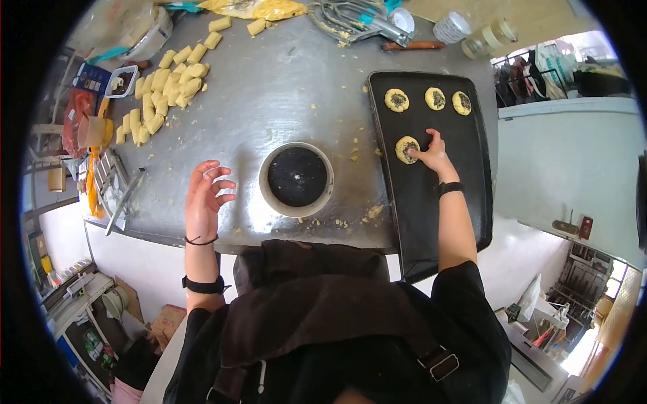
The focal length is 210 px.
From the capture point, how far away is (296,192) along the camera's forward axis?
1.571 ft

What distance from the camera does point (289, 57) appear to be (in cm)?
43.2

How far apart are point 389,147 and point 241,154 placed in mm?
377

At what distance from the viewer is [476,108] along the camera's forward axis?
532mm

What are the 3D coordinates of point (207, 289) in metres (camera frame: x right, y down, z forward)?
(-0.227, 0.151, 0.287)

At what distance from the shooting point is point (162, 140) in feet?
1.366

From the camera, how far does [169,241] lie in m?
0.465

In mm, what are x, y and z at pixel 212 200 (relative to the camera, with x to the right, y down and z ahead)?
(-214, -3, 308)

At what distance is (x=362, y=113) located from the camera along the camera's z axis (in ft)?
1.623

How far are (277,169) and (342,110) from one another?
21.6cm

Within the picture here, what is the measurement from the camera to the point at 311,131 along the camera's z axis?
48.4cm

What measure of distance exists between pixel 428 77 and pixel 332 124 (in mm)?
332

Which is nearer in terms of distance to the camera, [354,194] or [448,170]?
[448,170]

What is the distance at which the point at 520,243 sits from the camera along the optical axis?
178.0 centimetres

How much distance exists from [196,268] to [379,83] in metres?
0.578

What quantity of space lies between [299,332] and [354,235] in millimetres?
390

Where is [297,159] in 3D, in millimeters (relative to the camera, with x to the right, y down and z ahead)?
(-96, -101, 479)

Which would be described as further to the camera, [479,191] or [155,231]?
[479,191]

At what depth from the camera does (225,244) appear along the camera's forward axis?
494mm

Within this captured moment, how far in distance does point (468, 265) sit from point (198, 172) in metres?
0.498
